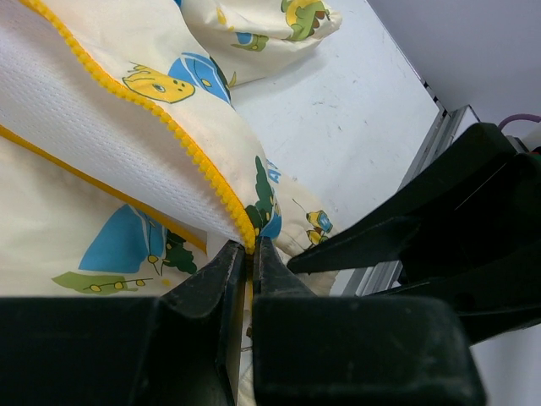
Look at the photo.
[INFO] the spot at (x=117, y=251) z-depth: 0.188m
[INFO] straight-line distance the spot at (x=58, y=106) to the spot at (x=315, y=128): 0.261m
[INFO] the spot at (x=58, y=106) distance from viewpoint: 0.127m
